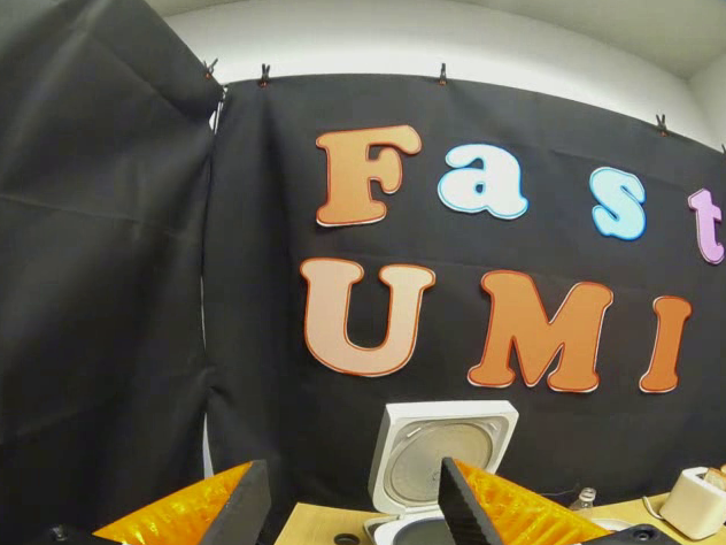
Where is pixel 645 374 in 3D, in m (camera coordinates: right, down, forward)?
(0.769, 0.278, 0.744)

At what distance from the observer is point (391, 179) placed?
0.92 metres

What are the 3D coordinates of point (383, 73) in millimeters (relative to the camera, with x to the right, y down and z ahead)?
(67, -712, 995)

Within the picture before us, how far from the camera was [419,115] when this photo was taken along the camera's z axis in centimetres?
94.8

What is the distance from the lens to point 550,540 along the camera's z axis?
0.07 metres

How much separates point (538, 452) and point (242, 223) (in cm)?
104.9

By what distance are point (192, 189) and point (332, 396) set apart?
0.73m

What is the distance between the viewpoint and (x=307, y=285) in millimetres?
923

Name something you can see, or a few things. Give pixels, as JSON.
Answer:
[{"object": "toaster", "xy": [702, 501]}]

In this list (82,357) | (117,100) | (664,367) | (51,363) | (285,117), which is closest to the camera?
(51,363)

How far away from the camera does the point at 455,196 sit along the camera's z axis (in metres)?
0.90

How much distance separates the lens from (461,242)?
2.862 ft

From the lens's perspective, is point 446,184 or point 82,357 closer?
point 82,357

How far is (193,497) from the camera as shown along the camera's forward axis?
9.5 centimetres

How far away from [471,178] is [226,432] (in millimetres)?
1032

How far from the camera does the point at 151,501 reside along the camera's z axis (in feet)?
1.93

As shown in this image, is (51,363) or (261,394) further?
(261,394)

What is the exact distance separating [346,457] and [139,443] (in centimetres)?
52.9
